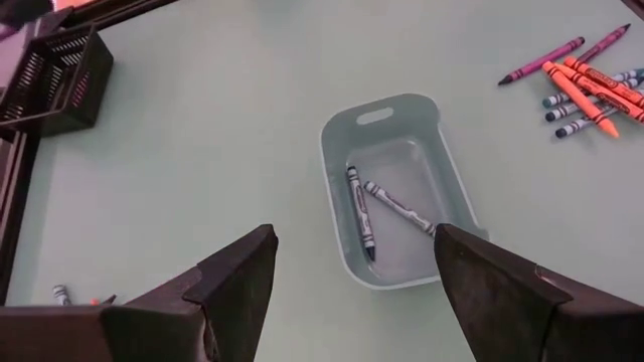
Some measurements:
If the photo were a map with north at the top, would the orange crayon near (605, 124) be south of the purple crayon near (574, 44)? yes
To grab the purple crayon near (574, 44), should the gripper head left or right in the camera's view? right
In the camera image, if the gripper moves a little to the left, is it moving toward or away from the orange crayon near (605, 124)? away from
